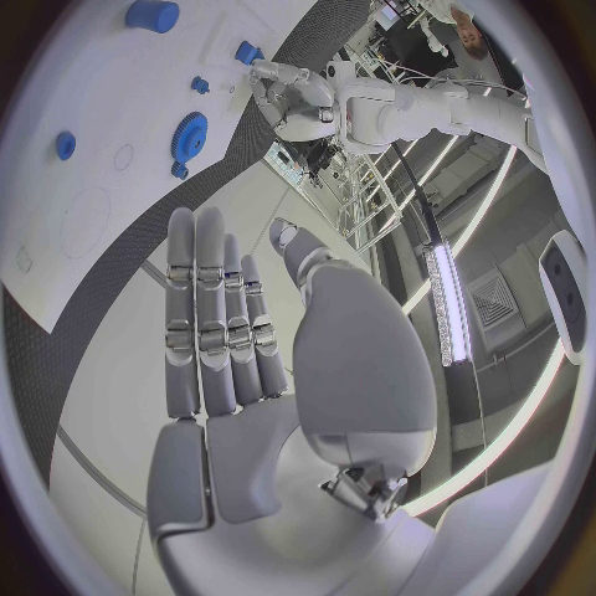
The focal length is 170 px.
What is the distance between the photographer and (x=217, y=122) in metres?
0.203

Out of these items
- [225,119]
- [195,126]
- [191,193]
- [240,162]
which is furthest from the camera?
[240,162]

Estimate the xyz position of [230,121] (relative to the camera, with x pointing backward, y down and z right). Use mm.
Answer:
(-232, -263, -114)

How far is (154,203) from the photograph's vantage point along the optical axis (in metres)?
0.188

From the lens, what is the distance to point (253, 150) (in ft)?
1.611

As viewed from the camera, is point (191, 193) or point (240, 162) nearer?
point (191, 193)

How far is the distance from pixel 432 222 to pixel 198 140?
76.7cm

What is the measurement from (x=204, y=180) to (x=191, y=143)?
17.6cm

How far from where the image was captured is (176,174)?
0.602 ft

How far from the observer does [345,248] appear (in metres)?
1.165

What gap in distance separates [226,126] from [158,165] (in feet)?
0.505

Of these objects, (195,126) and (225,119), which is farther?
(225,119)

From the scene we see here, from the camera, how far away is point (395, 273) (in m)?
2.024

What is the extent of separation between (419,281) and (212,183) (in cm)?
228.8

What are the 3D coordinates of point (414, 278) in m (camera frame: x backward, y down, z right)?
(-1.824, -0.196, 1.583)

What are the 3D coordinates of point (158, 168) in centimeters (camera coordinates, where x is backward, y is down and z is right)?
(-15.3, -13.7, -17.6)

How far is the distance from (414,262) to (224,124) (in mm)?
2414

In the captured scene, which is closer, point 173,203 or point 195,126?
point 195,126

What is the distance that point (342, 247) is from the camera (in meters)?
1.150

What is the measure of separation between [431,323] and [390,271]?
0.841 meters

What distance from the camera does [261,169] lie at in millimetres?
920

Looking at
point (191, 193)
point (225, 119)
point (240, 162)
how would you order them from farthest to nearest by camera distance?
point (240, 162) > point (191, 193) > point (225, 119)

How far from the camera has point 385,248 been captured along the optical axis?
226.9 centimetres
